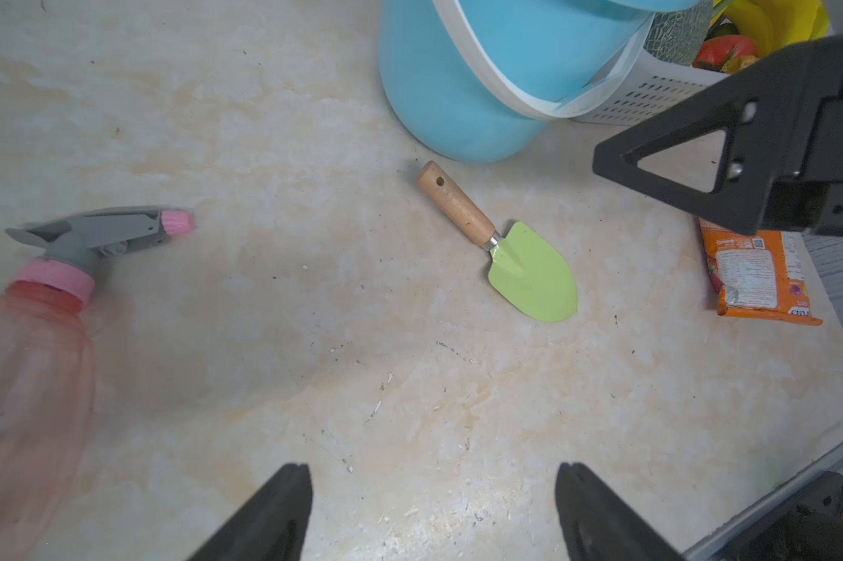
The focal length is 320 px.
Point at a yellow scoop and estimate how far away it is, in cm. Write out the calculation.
Location: (530, 276)
Endpoints: (419, 175), (574, 312)
Apparent size = sqrt((574 - 419)^2 + (312 - 175)^2) = 207 px
Actual size: about 18.7 cm
Distance = focal length * actual size / apparent size = 320 * 18.7 / 207 = 28.9 cm
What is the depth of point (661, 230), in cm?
38.1
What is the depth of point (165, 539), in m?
0.187
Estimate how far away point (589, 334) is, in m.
0.314
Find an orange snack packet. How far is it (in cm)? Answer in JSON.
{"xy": [756, 270], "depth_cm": 36.2}
